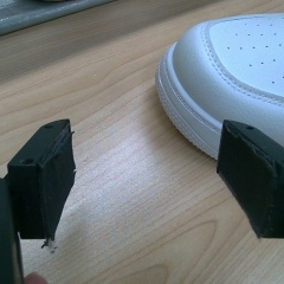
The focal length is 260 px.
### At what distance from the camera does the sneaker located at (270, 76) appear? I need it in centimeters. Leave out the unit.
14.5

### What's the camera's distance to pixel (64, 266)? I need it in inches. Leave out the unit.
5.0

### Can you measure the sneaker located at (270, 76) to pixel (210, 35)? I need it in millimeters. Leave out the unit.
42

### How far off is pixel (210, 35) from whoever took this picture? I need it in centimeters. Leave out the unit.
15.4

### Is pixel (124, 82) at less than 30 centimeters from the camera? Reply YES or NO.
YES

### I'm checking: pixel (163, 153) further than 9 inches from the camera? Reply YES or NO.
NO

